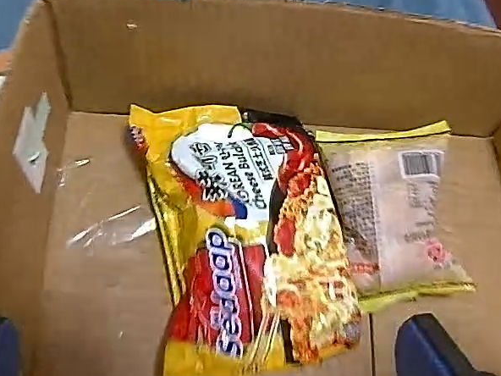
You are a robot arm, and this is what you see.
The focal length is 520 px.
### If the picture were rotated 90 degrees to the right, would the yellow-and-red noodle packet seen at (x=255, y=257) sit above or below the yellow packet seen at (x=382, y=177)?
Above.

### Would the yellow packet seen at (x=382, y=177) be cut away before the middle if you cropped the photo bit by bit from its left side?
No.

